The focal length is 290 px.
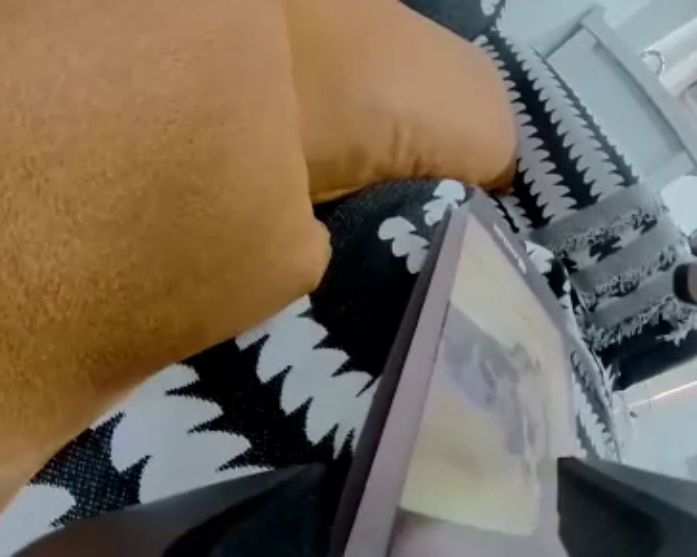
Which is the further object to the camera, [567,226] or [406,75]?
[567,226]

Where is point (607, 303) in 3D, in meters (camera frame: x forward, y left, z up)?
(0.287, -0.344, -0.022)

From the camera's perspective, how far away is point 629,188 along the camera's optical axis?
25.0 centimetres

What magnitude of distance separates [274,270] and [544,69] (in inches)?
17.64

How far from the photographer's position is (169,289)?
92 mm

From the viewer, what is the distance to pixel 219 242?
99 mm

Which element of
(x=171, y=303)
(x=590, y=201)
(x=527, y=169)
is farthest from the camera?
(x=527, y=169)

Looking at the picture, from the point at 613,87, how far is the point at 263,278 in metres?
0.887

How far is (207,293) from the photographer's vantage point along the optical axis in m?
0.105

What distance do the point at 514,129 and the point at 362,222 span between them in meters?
0.252

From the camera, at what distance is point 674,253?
0.221 m

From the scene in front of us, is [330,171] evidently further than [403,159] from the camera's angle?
No

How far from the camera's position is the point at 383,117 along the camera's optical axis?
0.187 meters

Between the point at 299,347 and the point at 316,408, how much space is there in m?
0.032

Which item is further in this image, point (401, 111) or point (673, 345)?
point (673, 345)

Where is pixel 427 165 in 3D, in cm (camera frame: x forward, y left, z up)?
(24.3, -6.5, 10.1)

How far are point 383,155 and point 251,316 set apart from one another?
0.478 feet

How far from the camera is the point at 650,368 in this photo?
0.834 ft

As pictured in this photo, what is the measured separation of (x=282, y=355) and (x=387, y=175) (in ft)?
0.516

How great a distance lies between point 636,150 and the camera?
47.4cm

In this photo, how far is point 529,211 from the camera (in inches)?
13.73

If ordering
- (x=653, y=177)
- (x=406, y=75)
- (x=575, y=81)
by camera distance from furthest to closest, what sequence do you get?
(x=575, y=81)
(x=653, y=177)
(x=406, y=75)

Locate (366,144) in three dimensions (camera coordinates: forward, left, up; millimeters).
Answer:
(191, -9, 90)
